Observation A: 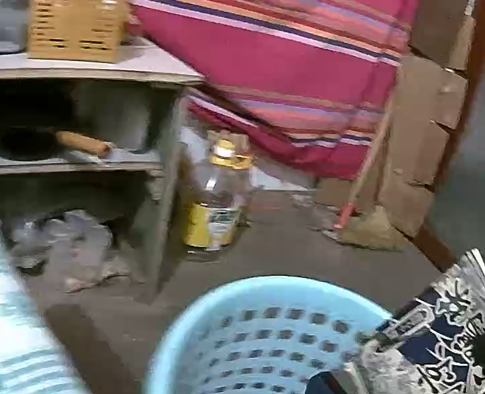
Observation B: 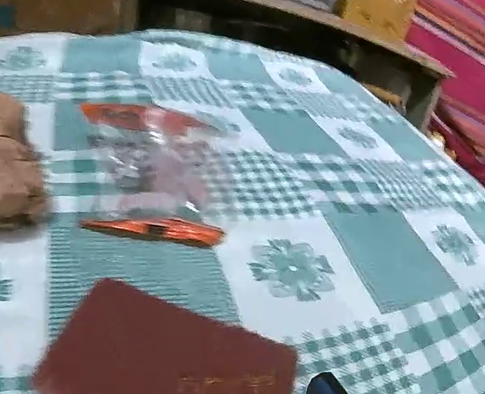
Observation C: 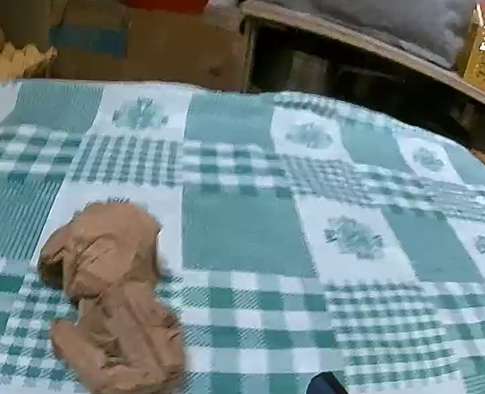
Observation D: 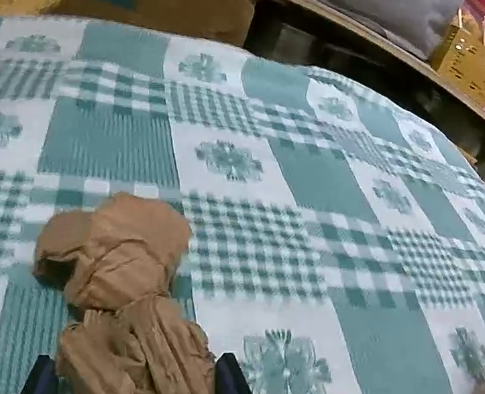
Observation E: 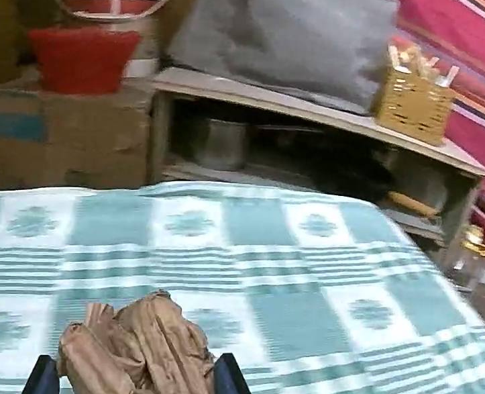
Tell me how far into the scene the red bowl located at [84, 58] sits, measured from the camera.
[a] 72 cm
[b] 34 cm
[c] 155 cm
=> [a] 72 cm
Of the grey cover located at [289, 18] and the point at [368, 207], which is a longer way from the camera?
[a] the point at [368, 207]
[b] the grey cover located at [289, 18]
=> [b] the grey cover located at [289, 18]
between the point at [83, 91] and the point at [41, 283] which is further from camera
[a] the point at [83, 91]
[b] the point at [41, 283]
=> [a] the point at [83, 91]
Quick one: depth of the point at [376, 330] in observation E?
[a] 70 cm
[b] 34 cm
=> [b] 34 cm
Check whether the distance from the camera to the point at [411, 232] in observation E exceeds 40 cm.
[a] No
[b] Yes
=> [b] Yes
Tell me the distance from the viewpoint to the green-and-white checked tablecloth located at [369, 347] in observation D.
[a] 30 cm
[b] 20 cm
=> [b] 20 cm
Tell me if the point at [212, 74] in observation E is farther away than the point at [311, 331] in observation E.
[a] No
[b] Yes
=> [b] Yes
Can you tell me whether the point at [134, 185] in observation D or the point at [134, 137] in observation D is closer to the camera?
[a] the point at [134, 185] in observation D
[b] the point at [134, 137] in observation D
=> [a] the point at [134, 185] in observation D
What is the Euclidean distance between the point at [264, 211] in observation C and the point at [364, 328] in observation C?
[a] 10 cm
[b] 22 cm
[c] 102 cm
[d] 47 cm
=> [a] 10 cm
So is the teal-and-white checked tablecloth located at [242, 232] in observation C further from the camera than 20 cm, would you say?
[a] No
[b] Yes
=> [b] Yes
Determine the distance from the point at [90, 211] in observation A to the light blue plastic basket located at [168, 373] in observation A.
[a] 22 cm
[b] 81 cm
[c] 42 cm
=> [b] 81 cm
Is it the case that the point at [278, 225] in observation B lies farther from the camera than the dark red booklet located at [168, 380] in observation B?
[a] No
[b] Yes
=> [b] Yes
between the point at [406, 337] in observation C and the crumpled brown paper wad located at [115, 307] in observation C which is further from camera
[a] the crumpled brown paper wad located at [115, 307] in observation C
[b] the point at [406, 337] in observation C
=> [b] the point at [406, 337] in observation C
